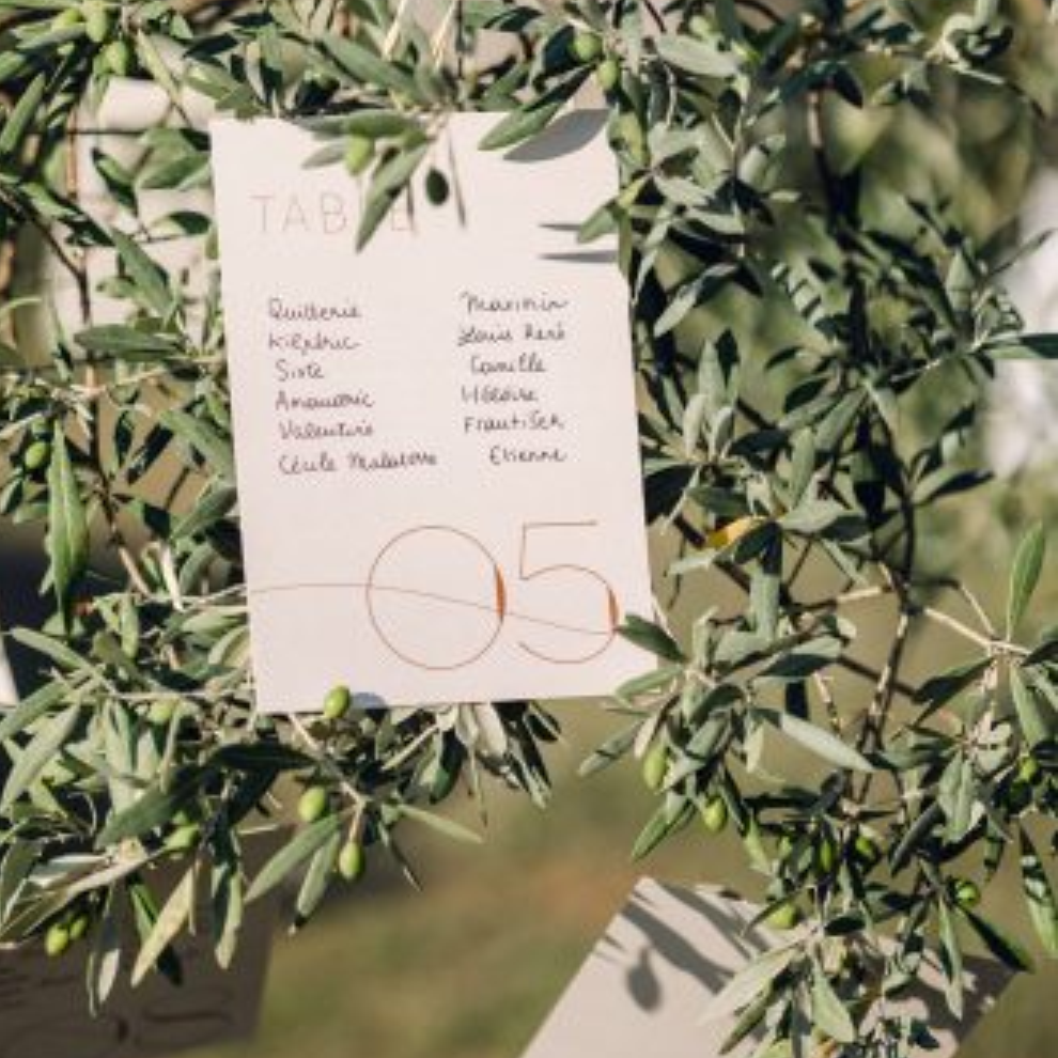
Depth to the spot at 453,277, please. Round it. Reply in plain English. Around 1.2m.
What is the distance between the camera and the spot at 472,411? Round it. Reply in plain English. Roughly 1.2m from the viewpoint.
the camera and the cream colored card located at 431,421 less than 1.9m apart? Yes
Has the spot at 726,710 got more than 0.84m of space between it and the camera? Yes
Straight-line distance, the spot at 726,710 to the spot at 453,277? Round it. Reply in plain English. Looks like 0.2m.
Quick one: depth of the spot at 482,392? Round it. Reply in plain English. Maybe 1.2m.
